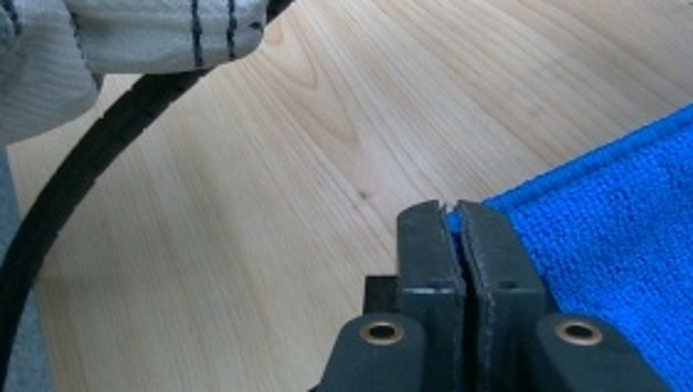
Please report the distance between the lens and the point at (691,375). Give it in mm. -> 107 mm
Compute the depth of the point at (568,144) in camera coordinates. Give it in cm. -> 20.4 cm
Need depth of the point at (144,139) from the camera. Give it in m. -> 0.239 m
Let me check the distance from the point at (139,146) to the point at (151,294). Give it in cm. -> 7.5 cm
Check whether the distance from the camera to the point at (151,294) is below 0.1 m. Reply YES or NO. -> NO
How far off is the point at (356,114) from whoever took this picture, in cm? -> 23.1 cm
